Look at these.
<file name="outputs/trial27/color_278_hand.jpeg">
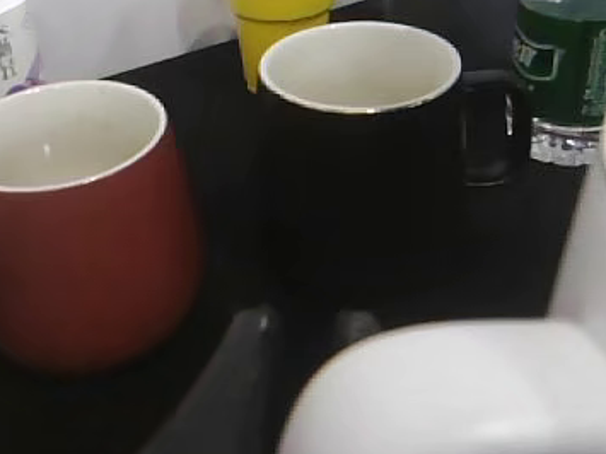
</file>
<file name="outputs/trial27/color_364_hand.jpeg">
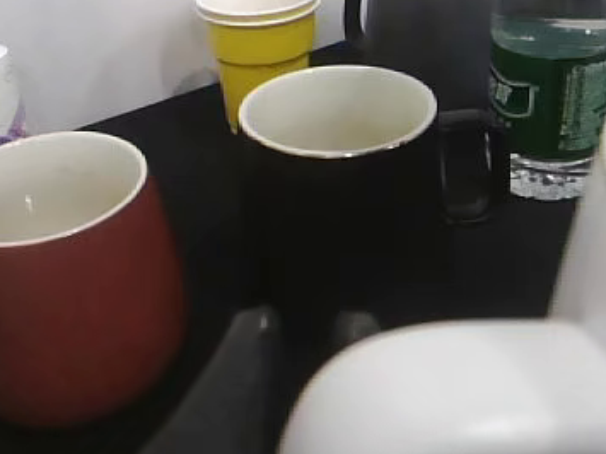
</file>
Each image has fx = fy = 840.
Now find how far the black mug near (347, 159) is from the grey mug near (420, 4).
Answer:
Straight line: 19.4 centimeters.
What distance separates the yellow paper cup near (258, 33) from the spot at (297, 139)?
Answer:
11.6 centimeters or so.
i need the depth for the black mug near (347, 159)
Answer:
30.4 centimeters, roughly.
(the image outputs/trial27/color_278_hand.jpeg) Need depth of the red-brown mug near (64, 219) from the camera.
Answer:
Somewhere near 27.0 centimeters.
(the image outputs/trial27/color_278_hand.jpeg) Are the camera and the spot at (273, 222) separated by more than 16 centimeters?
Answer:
Yes
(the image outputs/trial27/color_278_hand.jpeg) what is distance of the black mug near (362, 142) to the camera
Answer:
About 30.3 centimeters.
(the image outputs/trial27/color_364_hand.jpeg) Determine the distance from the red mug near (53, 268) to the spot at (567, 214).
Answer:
Close to 23.8 centimeters.
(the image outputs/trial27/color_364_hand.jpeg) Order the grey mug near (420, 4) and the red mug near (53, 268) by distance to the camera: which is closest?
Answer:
Should be the red mug.
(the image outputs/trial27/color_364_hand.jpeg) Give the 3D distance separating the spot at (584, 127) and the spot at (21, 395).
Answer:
~27.0 centimeters
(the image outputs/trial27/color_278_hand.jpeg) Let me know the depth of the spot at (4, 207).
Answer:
Looks like 26.7 centimeters.
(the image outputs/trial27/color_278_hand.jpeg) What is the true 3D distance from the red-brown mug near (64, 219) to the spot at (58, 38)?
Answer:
roughly 24.8 centimeters
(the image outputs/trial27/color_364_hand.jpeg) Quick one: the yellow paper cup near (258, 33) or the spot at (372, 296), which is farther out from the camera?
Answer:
The more distant is the yellow paper cup near (258, 33).
